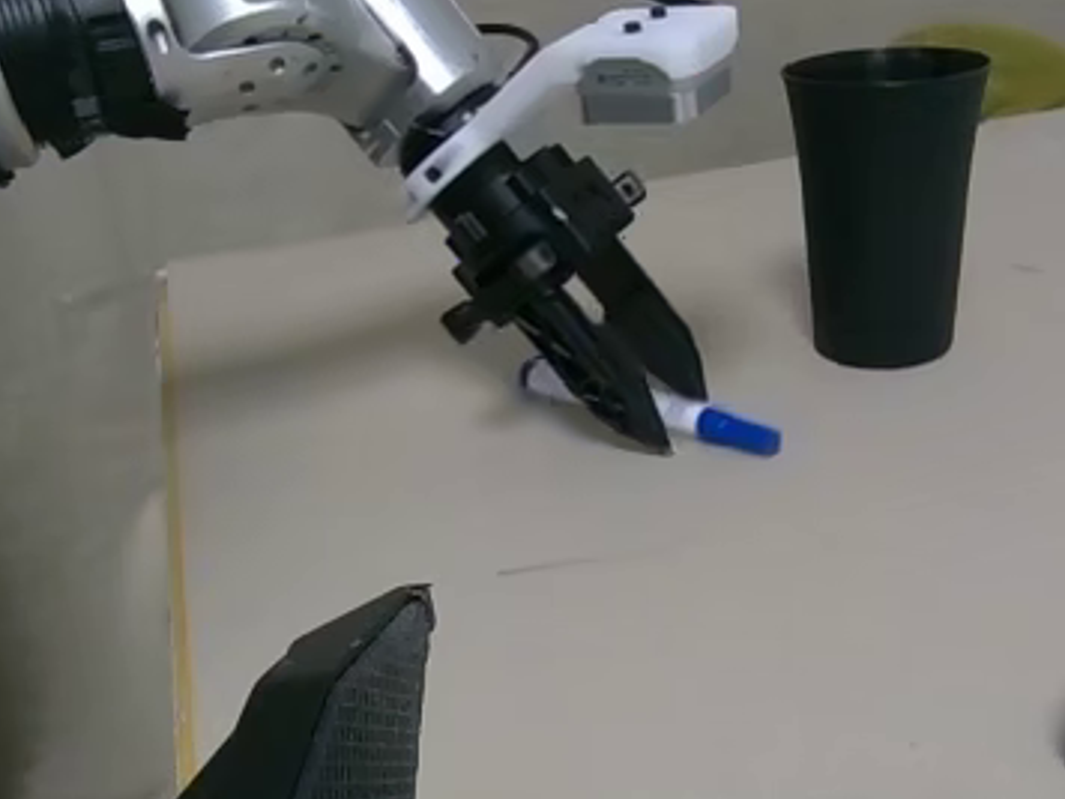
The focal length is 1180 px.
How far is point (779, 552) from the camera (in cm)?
40.3
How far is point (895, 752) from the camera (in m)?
0.313
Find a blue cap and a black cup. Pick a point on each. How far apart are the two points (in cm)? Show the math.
Blue cap: at (716, 429), depth ~ 46.6 cm
Black cup: at (889, 115), depth ~ 46.0 cm
Gap across the image ~ 14.0 cm
Depth gap = 46.6 - 46.0 = 0.6 cm
Straight-line distance = sqrt(gap across the image**2 + depth gap**2) = sqrt(14.0**2 + 0.6**2) = 14.0 cm
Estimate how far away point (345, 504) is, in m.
0.449
